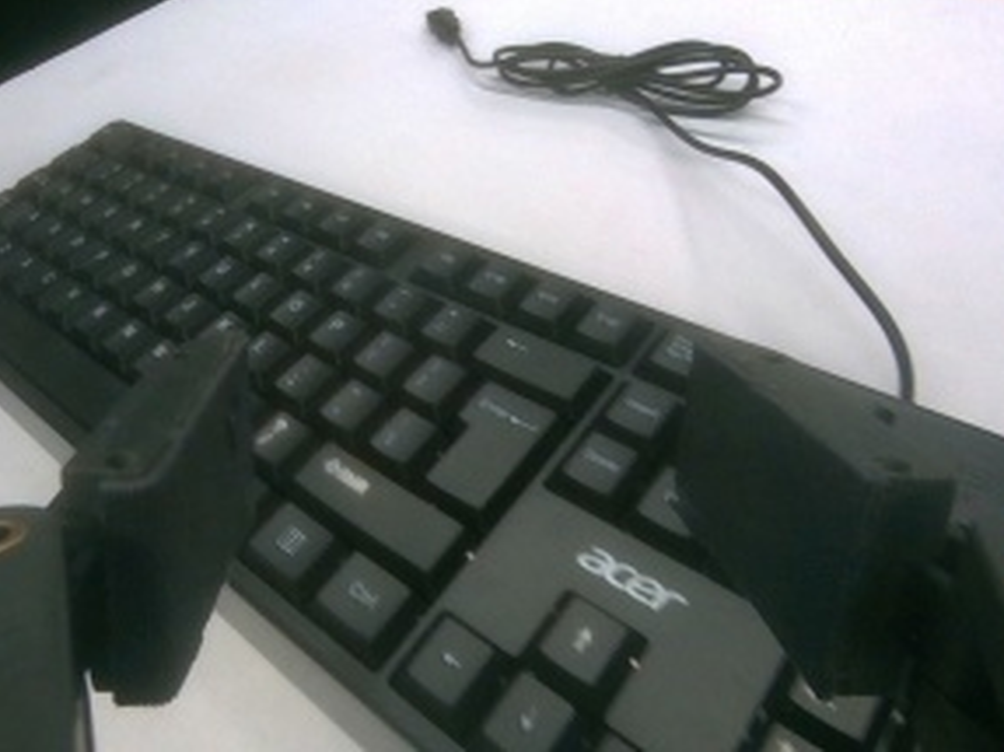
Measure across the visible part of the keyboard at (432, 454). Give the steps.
True size ≈ 12.4 cm
Edge pixels: (281, 625), (583, 285)
Size in the image = √((583 − 281)² + (625 − 285)²) = 455 px
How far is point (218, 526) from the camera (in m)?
0.08
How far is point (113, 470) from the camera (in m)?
0.07
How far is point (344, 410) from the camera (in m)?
0.20
